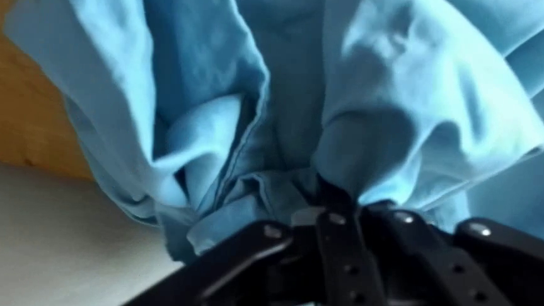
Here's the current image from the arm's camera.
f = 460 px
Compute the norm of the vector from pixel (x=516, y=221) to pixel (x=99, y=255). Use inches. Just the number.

10.1

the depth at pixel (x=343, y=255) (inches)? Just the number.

4.1

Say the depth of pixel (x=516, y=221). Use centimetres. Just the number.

21.7

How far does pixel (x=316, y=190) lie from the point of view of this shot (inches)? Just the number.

6.5

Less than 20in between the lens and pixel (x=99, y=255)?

Yes

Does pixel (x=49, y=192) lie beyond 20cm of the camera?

Yes

